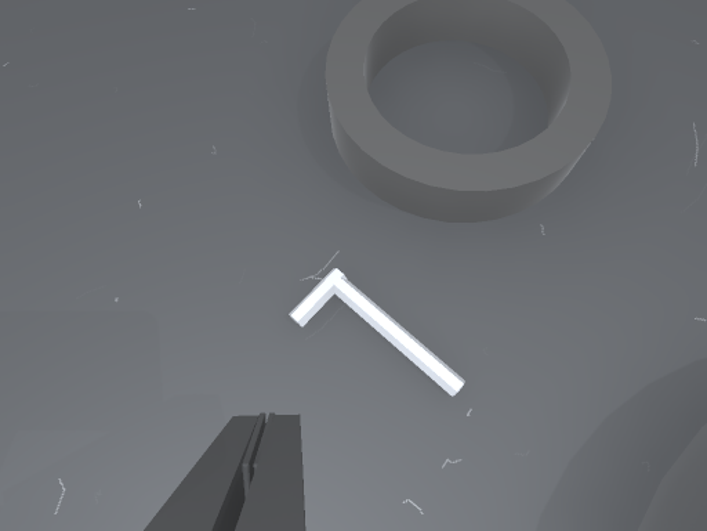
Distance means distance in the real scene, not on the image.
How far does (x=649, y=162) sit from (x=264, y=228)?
15.3 cm

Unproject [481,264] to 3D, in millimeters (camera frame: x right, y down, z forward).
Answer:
(47, 0, 174)

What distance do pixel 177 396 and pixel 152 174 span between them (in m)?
0.090

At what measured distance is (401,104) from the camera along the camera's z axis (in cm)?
20.0

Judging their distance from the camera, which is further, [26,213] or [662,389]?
[26,213]

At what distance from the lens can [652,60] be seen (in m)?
0.204

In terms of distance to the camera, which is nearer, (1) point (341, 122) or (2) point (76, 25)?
(1) point (341, 122)

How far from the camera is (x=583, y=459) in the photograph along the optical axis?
14.9 cm

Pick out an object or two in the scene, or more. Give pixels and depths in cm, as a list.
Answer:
- hex key (379, 324): 16.1 cm

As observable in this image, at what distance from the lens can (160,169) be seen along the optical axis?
7.60 inches

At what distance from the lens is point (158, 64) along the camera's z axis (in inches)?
8.38

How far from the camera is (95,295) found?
17.5 centimetres

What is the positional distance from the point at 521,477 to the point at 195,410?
10.7cm

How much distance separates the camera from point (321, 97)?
203mm

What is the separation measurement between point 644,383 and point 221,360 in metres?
0.142

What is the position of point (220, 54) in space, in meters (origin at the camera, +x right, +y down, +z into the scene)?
(-0.060, -0.095, 0.214)

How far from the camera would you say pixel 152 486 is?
5.95 inches

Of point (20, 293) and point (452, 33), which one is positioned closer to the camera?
point (20, 293)
